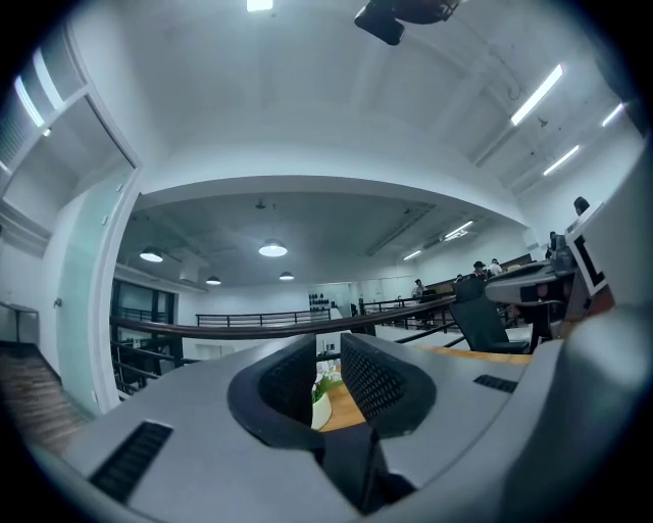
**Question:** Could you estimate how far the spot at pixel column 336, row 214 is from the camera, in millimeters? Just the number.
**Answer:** 3480

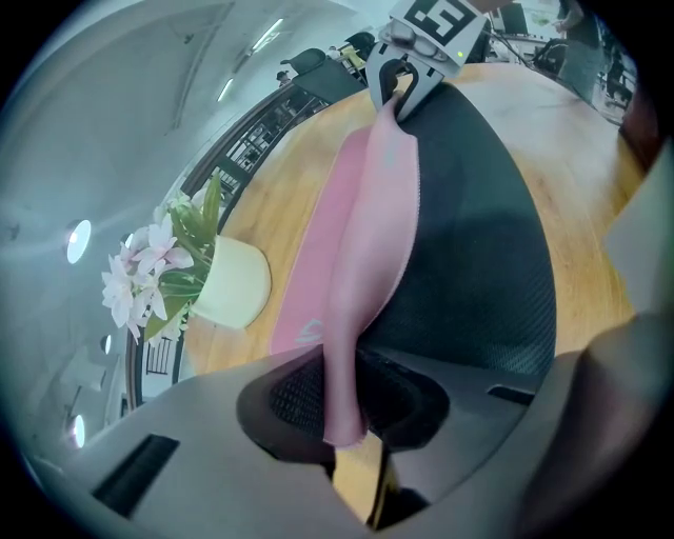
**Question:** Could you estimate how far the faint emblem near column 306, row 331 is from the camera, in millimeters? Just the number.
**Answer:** 141

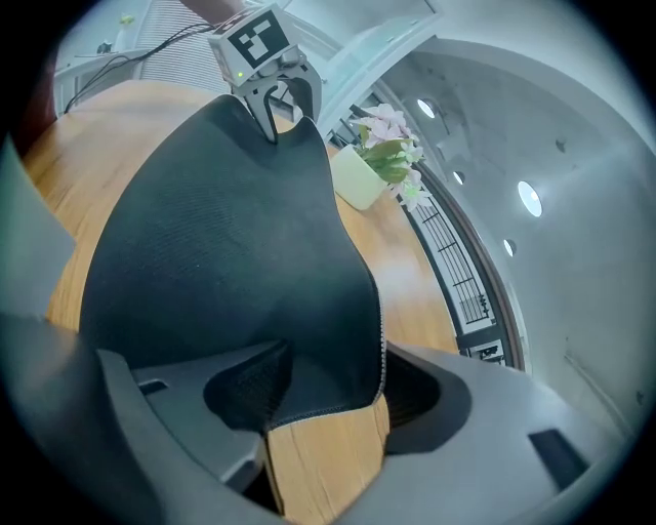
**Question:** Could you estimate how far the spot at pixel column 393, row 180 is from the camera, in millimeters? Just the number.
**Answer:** 221

